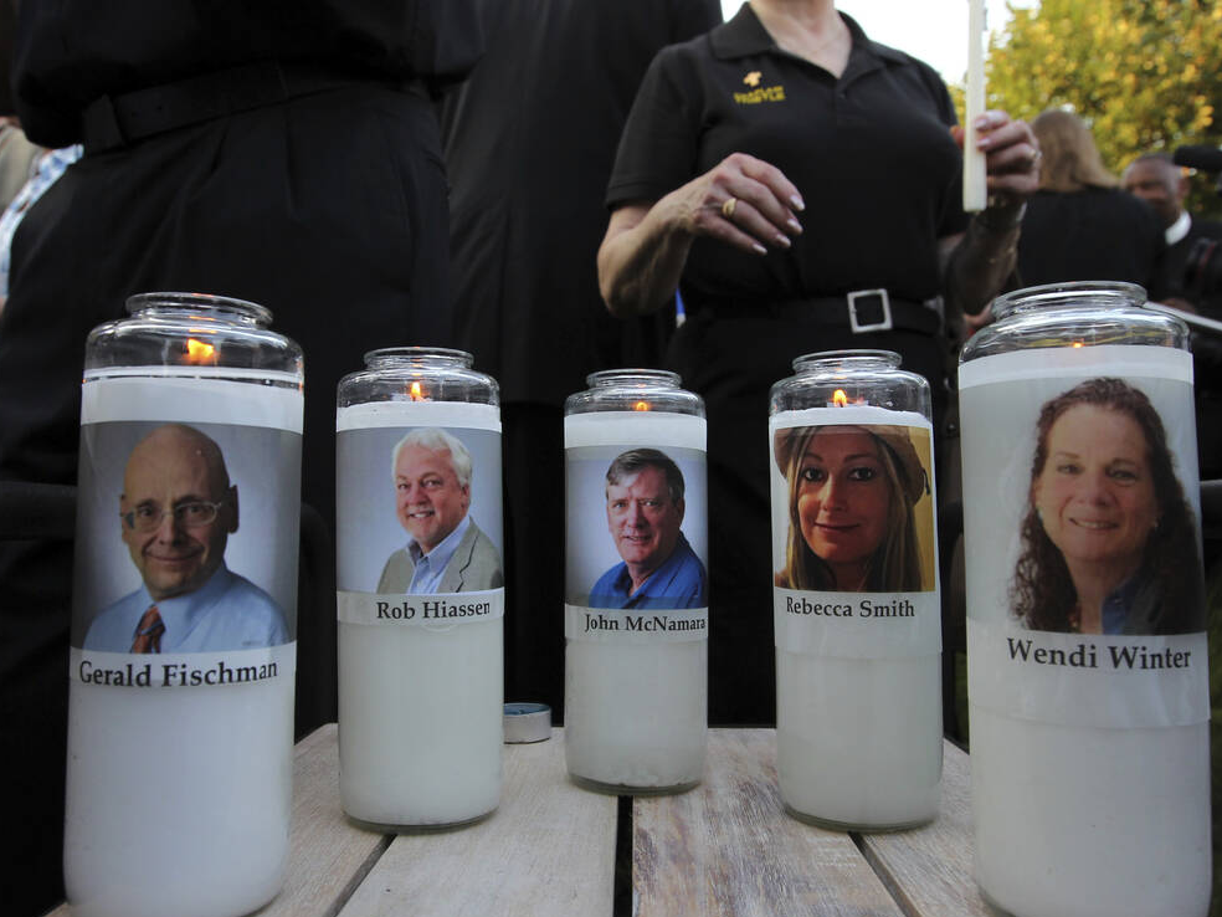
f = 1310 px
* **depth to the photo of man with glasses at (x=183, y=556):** 0.427 metres.
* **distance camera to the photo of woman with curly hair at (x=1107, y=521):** 0.409 metres.
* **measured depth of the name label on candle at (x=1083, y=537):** 0.410 metres.
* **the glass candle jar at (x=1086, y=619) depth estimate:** 0.408 metres.
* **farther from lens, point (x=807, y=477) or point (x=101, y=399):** Point (x=807, y=477).
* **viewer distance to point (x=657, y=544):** 0.562 metres.
